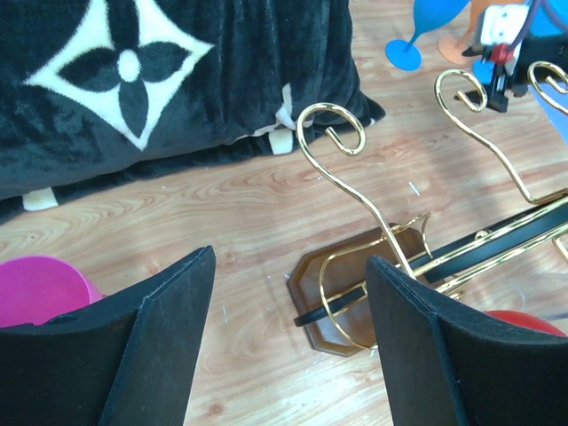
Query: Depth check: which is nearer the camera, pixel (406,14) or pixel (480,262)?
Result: Pixel (480,262), I think.
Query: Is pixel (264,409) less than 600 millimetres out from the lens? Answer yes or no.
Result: yes
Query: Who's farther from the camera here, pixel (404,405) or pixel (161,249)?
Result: Pixel (161,249).
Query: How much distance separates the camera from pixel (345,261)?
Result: It's 474 millimetres away.
